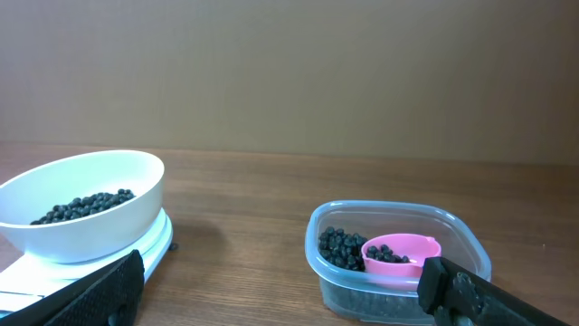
the surface at (27, 252) camera depth:
27.5 cm.
the surface at (352, 118) distance from viewpoint:
59.2 cm.
the surface at (352, 118)–the surface at (314, 84) distance:
10.2 cm.
distance from camera to the surface at (257, 236):
39.4 cm.
farther of the surface at (138, 212) and the surface at (538, 81):
The surface at (538, 81).
